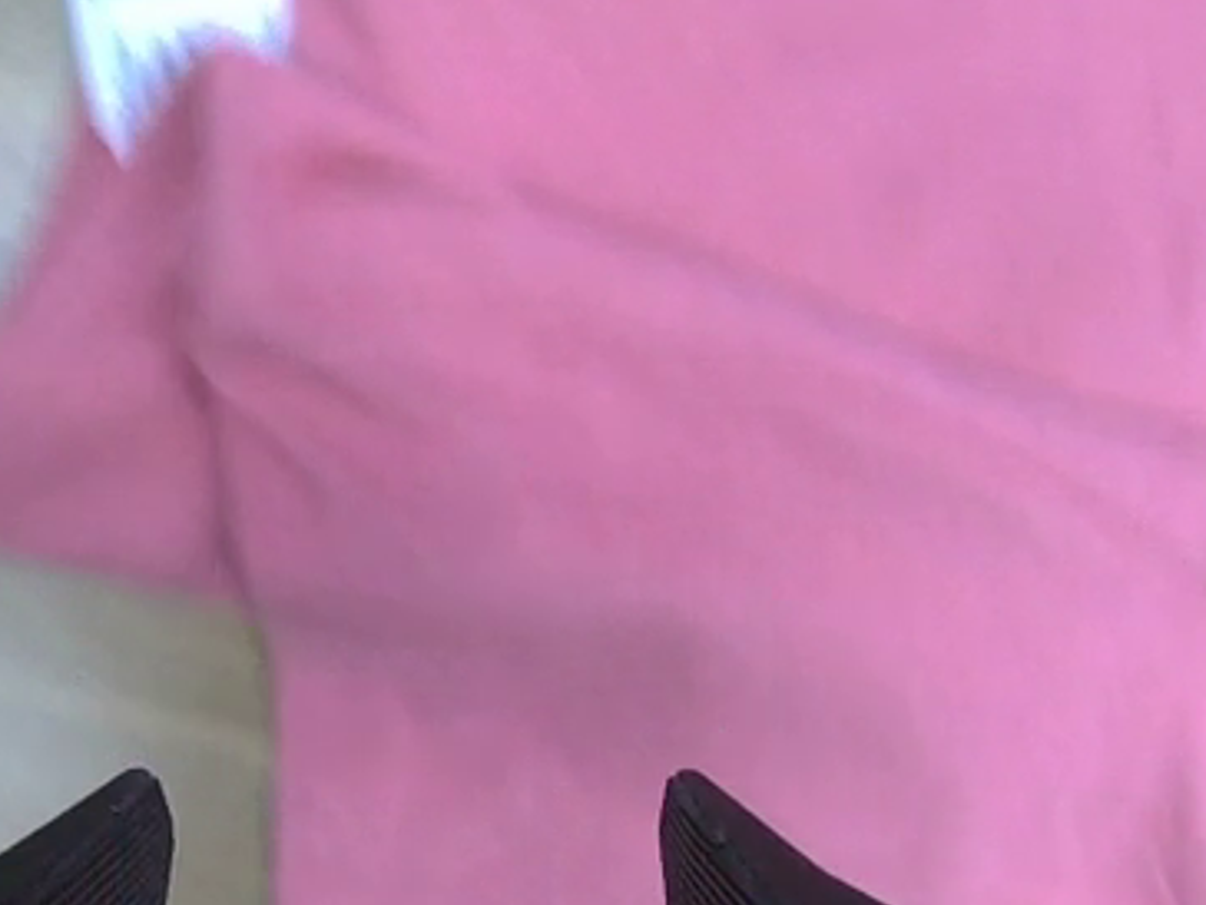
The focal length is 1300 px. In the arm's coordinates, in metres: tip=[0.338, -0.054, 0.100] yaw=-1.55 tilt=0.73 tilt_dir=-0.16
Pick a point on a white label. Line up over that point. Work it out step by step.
White label: pixel (147, 28)
Going straight down, the gripper lands at: (352, 669)
Offset right in the image ≈ -0.031 m
Offset up in the image ≈ 0.108 m
Image right, in the arm's axes = (cos(yaw), sin(yaw)) = (cos(-1.55), sin(-1.55)) = (0.021, -1.000)
Image up, in the arm's axes = (-sin(yaw), cos(yaw)) = (1.000, 0.021)
Move = offset right × image right + offset up × image up = -0.031 × (0.021, -1.000) + 0.108 × (1.000, 0.021) = (0.107, 0.033) m
Goal = tip + move = (0.338, -0.054) + (0.107, 0.033) = (0.445, -0.021) m
Length of the move = √(0.107² + 0.033²) = 0.112 m
Lined up before moving (within 0.02 m)? 0.112 ≥ 0.02, so no
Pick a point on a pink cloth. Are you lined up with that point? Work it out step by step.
Pink cloth: pixel (856, 326)
Going straight down, the gripper lands at: (352, 669)
Offset right in the image ≈ 0.093 m
Offset up in the image ≈ 0.061 m
Image right, in the arm's axes = (cos(yaw), sin(yaw)) = (cos(-1.55), sin(-1.55)) = (0.021, -1.000)
Image up, in the arm's axes = (-sin(yaw), cos(yaw)) = (1.000, 0.021)
Move = offset right × image right + offset up × image up = 0.093 × (0.021, -1.000) + 0.061 × (1.000, 0.021) = (0.063, -0.092) m
Goal = tip + move = (0.338, -0.054) + (0.063, -0.092) = (0.401, -0.146) m
Length of the move = √(0.063² + (-0.092)²) = 0.112 m
Lined up (within 0.02 m)? 0.112 ≥ 0.02, so no
